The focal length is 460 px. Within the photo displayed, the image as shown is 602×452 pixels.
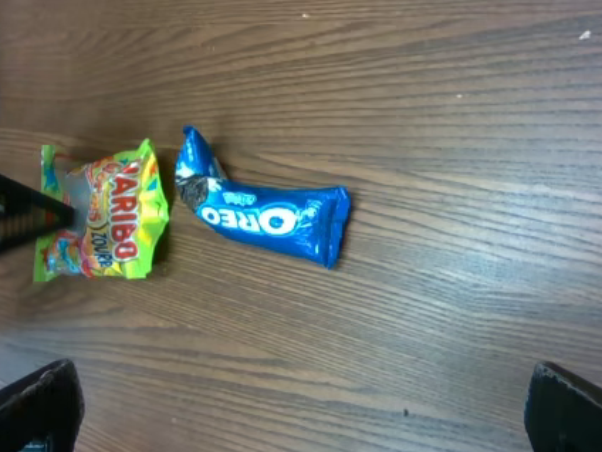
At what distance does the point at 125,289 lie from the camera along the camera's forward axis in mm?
451

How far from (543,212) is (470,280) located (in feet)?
0.215

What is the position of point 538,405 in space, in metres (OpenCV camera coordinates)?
(0.047, 0.036, 0.091)

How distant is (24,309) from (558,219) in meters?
0.530

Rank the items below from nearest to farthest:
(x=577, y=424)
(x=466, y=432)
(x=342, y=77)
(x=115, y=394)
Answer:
(x=577, y=424) → (x=466, y=432) → (x=342, y=77) → (x=115, y=394)

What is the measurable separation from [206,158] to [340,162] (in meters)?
0.110

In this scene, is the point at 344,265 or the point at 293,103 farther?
the point at 293,103

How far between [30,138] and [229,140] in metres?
0.285

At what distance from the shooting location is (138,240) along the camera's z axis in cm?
42.2

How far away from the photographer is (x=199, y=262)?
1.370 ft

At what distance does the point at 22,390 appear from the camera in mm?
77

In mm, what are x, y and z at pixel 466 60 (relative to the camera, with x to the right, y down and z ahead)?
(122, -122, 337)

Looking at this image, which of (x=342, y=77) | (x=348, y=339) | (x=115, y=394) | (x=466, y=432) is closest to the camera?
(x=466, y=432)

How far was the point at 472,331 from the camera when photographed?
315 mm

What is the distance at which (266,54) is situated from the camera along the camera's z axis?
1.353 feet

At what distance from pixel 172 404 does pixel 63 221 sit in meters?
0.186

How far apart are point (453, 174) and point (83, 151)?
0.389 m

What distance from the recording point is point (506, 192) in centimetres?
31.5

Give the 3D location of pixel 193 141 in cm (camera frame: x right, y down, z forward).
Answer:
(-8.9, -7.0, 38.0)

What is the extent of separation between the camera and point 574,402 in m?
0.079

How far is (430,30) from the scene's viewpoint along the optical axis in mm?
350

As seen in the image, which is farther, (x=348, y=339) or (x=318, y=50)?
(x=318, y=50)

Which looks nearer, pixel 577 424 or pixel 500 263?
pixel 577 424
